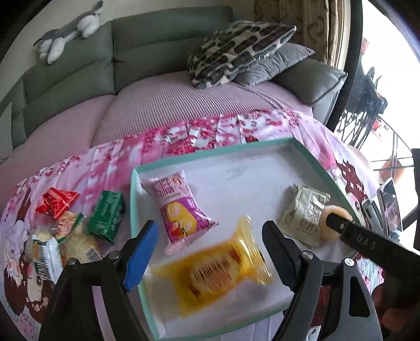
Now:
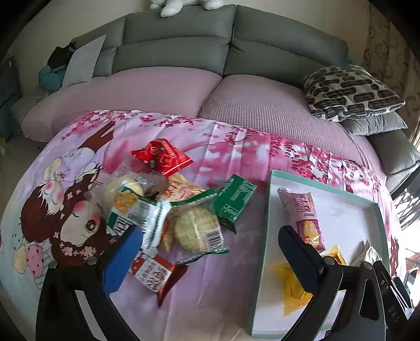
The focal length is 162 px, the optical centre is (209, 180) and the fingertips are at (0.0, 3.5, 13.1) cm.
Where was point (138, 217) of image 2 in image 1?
[42, 258]
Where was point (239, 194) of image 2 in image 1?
[107, 207]
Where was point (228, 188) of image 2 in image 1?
[99, 206]
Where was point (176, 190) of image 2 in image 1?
[62, 226]
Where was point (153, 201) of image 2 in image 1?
[44, 243]
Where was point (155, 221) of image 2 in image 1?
[50, 257]
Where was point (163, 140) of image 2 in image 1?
[51, 189]
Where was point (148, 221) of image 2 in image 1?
[46, 259]
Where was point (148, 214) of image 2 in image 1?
[44, 253]
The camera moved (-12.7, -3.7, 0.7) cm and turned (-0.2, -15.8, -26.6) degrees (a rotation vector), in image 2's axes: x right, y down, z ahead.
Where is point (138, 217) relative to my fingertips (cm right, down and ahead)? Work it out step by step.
Match in image 1: (42, 258)
Lens distortion: too large to triangulate
Depth ≈ 14.8 cm
Right of the camera ≈ -7.1 cm
Down from the camera ≈ 3.7 cm
From the fingertips = (right, down, depth) - fingertips = (-7.1, 3.7, 14.8) - (0.0, 3.5, 13.1) = (-7.1, 0.2, 1.7) cm
If I closed now, would that point be between the fingertips? no
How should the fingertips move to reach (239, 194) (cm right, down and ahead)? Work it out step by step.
Match in image 1: (107, 207)
Lens distortion: too large to triangulate
Depth ≈ 21.2 cm
Right of the camera = (x - centre x) × depth / focal length = (239 - 209) × 21.2 / 162 = 3.9 cm
Down from the camera = (y - centre y) × depth / focal length = (194 - 180) × 21.2 / 162 = 1.8 cm
From the fingertips = (right, down, depth) - fingertips = (3.9, 1.8, 21.2) - (0.0, 3.5, 13.1) = (3.9, -1.7, 8.1) cm
If I closed now, would that point be between the fingertips? no
